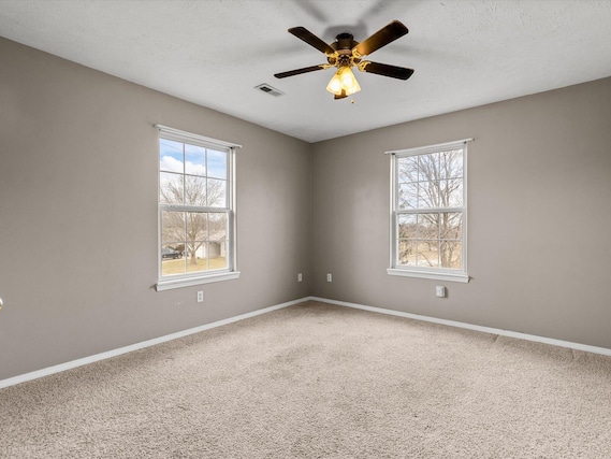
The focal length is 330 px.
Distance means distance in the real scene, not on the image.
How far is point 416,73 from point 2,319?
12.4 feet

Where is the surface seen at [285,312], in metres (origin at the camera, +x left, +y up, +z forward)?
(0.27, -1.11, 4.44)

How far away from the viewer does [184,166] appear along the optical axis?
3662 mm

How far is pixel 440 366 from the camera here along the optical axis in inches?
106

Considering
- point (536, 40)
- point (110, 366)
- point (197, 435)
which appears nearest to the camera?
point (197, 435)

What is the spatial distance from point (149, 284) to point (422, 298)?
3.08 metres

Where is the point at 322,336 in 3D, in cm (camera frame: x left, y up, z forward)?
(-19, -113, 345)

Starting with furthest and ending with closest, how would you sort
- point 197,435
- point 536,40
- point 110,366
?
point 110,366
point 536,40
point 197,435

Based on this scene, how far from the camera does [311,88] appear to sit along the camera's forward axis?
322cm

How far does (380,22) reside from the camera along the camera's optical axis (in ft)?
7.12

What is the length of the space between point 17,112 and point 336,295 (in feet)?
13.1

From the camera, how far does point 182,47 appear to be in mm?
2546

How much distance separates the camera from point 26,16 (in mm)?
2207

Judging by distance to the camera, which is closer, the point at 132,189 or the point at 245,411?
the point at 245,411

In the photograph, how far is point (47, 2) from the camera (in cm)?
208

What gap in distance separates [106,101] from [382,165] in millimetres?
3143

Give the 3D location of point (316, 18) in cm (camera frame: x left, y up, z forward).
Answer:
(-7, 139, 218)

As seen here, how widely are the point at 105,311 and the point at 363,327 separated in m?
2.58

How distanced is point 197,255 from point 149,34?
2194mm

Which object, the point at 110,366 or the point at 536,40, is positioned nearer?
the point at 536,40

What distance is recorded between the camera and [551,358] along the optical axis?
2.79 metres

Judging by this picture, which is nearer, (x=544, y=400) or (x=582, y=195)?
(x=544, y=400)

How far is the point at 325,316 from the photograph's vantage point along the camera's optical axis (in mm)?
4223
